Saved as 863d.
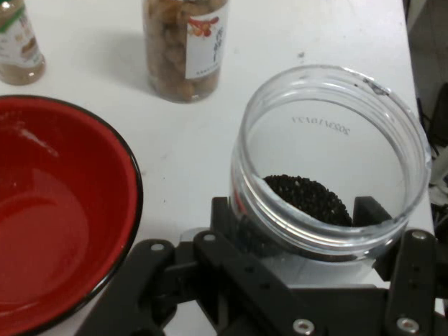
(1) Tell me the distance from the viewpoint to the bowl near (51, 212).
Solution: About 29.9 cm
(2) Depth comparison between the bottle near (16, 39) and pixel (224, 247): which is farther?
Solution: The bottle near (16, 39)
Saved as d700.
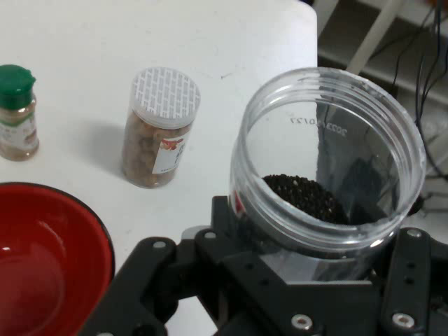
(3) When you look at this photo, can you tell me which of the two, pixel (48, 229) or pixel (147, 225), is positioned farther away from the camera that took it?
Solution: Pixel (147, 225)
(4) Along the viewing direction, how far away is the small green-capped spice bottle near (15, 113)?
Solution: About 38.4 cm
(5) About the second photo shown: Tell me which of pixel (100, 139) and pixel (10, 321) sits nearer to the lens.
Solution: Pixel (10, 321)
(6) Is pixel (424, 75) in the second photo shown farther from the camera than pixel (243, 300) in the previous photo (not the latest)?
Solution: Yep
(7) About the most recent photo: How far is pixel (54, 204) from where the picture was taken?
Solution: About 36.6 cm
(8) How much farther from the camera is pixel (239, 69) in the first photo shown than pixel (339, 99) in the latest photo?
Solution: 21.6 cm
